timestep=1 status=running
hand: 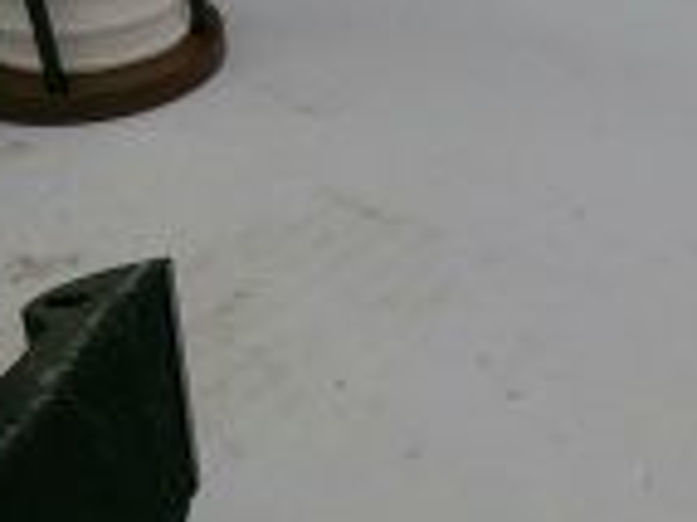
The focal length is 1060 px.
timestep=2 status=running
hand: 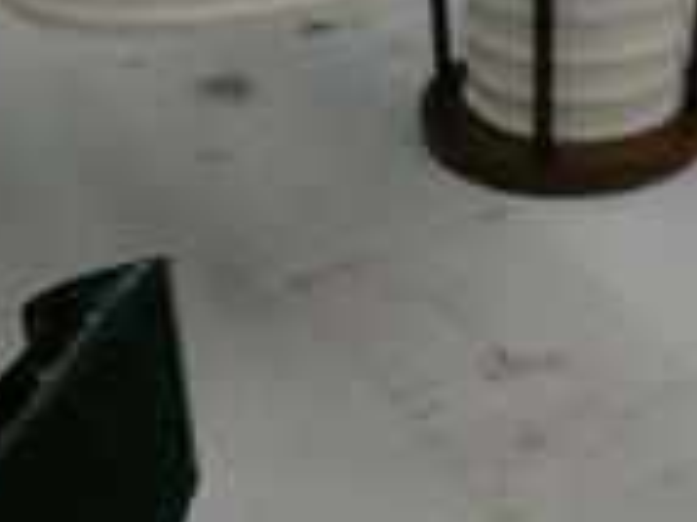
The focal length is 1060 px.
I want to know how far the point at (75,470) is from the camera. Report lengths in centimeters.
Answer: about 8.9 centimeters
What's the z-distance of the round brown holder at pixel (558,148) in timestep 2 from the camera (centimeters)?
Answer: about 35.8 centimeters
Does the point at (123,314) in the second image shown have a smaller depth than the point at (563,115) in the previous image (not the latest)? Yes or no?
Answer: yes
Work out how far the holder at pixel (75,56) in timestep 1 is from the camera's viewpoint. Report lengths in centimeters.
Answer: about 40.1 centimeters
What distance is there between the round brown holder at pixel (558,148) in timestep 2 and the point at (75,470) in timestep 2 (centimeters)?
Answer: about 29.0 centimeters
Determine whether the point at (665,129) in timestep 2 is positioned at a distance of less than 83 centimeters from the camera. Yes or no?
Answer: yes
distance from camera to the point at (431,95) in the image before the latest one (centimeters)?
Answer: about 40.4 centimeters
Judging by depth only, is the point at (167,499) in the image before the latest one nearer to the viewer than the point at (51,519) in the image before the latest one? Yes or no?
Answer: no
